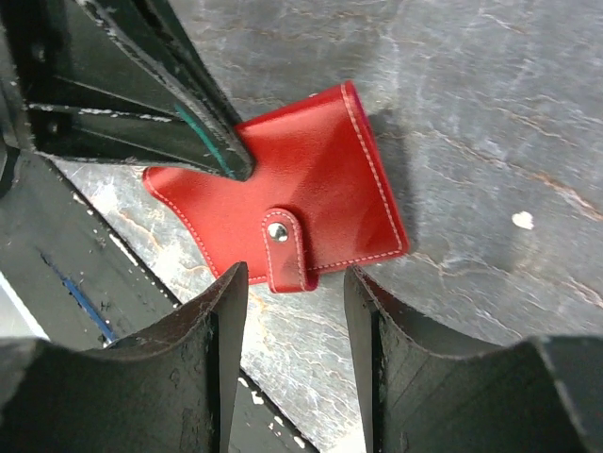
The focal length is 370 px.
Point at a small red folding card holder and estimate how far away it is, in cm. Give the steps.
Location: (315, 211)
Endpoints: (244, 122), (310, 290)
Span in pixels = sqrt((310 - 244)**2 + (290 - 122)**2) = 180 px
Physical span ~ 7.8 cm
Depth = focal length * physical span / span in pixels = 370 * 7.8 / 180 = 16.0 cm
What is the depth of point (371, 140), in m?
0.14
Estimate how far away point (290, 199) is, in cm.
15.8
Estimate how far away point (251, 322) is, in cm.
20.3
